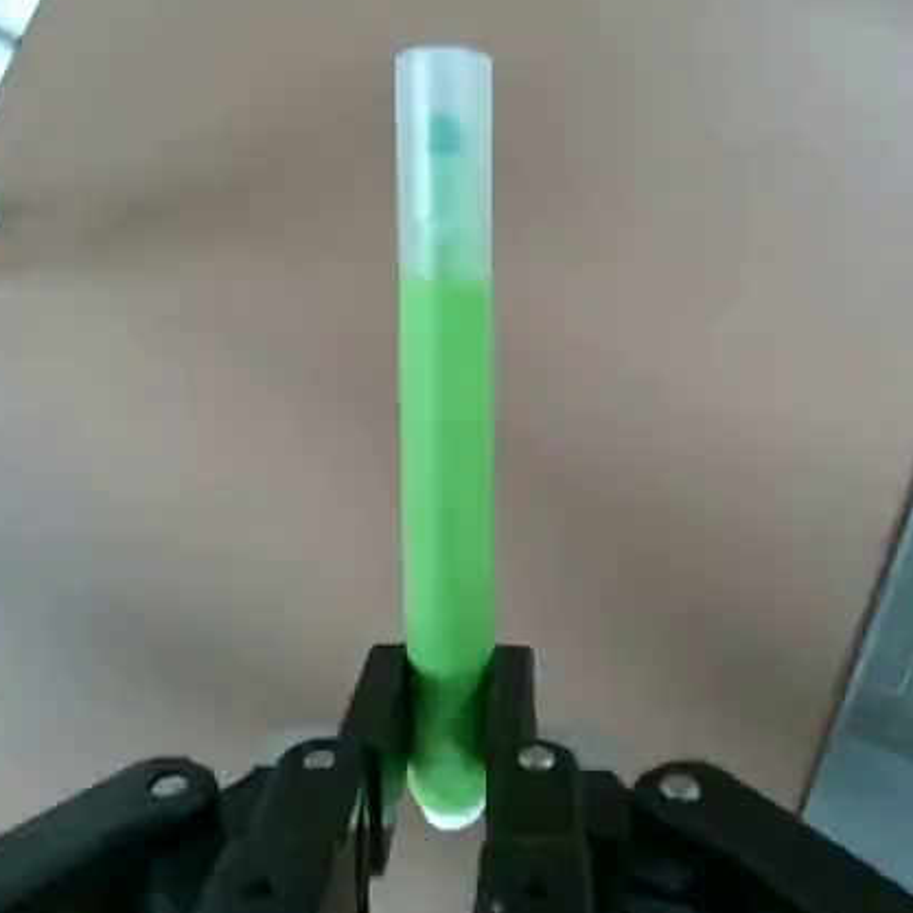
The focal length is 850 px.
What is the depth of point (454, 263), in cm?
12.9
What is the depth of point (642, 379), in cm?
48.8
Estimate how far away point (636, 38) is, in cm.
51.1
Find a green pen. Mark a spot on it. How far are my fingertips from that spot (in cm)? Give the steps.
Where the fingertips would meet: at (453, 690), depth ≈ 15.6 cm
Green pen: at (445, 425), depth ≈ 13.4 cm
Forward = object depth - fingertip depth = 13.4 - 15.6 = -2.2 cm
Right of the fingertips ≈ 0.0 cm
Down from the fingertips ≈ -4.9 cm
Distance = √(forward² + right² + down²) = √((-2.2)² + 0.0² + (-4.9)²) = 5.4 cm
